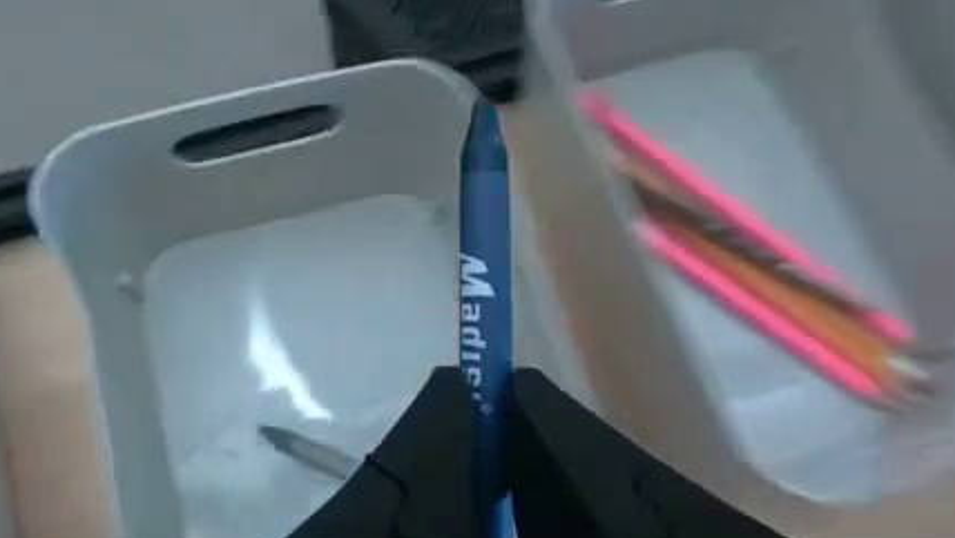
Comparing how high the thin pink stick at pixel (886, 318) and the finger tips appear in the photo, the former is higher.
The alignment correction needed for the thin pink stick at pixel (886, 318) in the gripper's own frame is 6.9 in to the right and 2.2 in down.
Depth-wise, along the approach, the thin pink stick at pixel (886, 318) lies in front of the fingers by 6.7 in.
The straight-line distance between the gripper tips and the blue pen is 0.8 in.
